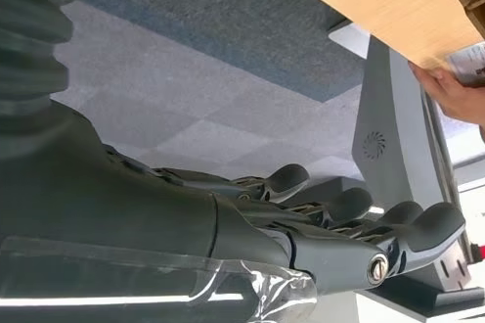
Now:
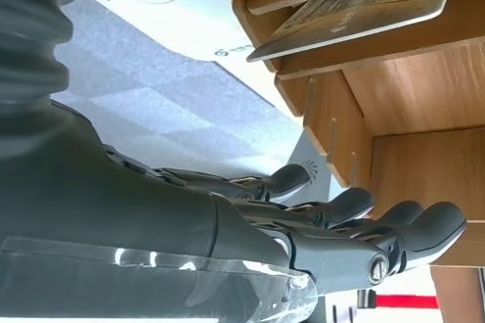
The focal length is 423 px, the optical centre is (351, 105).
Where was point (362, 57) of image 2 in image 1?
out of view
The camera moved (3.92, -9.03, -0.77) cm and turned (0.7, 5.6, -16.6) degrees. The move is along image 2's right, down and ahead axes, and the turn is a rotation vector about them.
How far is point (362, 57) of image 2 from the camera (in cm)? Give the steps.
Match in image 1: out of view, so can't triangulate
Depth ≈ 15.2 cm
